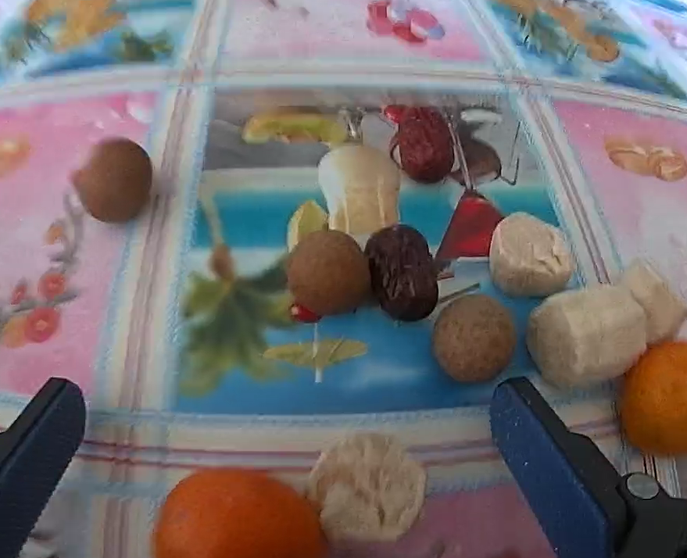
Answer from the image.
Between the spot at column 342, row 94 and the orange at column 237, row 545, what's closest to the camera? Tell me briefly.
The orange at column 237, row 545.

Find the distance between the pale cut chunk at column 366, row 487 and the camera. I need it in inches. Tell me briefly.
I'd estimate 3.6 in.

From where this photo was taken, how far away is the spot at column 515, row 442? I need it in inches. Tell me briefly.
Its depth is about 3.9 in.

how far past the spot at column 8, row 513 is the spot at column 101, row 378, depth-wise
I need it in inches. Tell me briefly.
by 1.9 in

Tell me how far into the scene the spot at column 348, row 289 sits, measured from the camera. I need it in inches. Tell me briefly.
Depth: 4.7 in.

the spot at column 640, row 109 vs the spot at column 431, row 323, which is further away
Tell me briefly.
The spot at column 640, row 109 is more distant.

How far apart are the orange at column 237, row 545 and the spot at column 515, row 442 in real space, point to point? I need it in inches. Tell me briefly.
approx 2.5 in

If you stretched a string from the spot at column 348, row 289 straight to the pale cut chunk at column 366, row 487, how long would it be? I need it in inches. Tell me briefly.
Roughly 1.9 in in a straight line.

